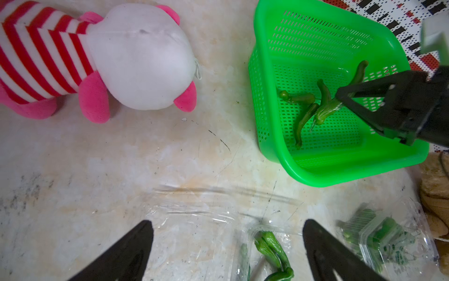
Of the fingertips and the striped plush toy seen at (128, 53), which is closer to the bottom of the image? the fingertips
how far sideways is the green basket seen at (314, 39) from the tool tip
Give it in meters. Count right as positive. +0.172
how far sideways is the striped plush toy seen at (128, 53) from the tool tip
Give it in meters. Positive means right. -0.099
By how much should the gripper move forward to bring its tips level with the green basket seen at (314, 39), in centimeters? 29.7
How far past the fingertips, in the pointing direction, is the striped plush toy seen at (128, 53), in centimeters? 11.6
